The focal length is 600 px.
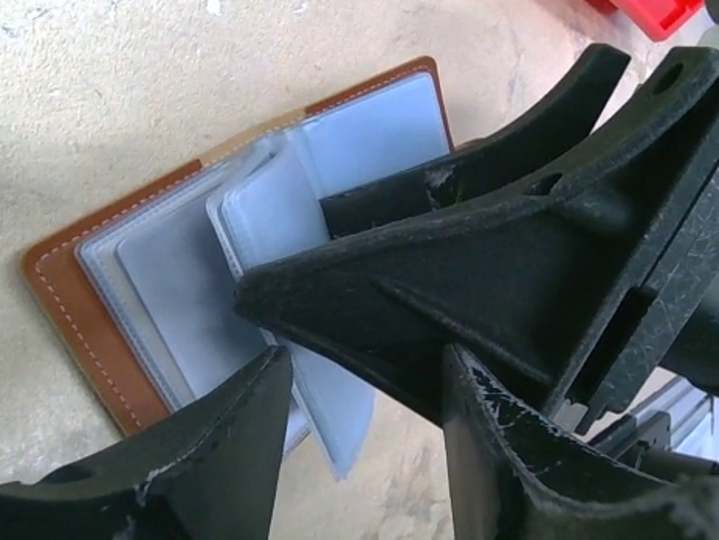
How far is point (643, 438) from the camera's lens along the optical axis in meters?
0.486

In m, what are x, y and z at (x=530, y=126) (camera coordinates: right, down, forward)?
(0.055, -0.046, 0.188)

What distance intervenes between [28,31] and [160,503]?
0.436 ft

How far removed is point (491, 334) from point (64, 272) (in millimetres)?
108

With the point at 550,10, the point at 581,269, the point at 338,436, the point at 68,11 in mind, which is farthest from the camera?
the point at 550,10

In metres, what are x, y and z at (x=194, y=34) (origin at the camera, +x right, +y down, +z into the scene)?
(-0.049, -0.071, 0.182)

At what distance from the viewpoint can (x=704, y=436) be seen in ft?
2.204

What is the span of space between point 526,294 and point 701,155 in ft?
0.156

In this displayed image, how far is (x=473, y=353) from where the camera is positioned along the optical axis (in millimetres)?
142

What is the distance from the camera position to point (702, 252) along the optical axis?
130 mm

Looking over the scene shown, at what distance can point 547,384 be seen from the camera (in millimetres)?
135

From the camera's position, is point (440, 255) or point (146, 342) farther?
point (146, 342)

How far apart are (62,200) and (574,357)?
132 millimetres

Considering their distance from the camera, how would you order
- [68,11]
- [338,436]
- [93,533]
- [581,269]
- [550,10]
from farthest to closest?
1. [550,10]
2. [338,436]
3. [68,11]
4. [581,269]
5. [93,533]

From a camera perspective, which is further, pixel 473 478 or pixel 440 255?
pixel 440 255

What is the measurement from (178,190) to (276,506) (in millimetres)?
116

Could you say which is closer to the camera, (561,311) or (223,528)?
(223,528)

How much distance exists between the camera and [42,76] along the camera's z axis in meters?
0.153

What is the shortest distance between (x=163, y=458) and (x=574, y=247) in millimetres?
96

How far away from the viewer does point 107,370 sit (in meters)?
0.167

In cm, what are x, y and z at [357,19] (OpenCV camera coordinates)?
(-0.1, -9.8, 23.3)

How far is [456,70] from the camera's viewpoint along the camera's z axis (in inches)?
11.13

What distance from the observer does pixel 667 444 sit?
540 millimetres
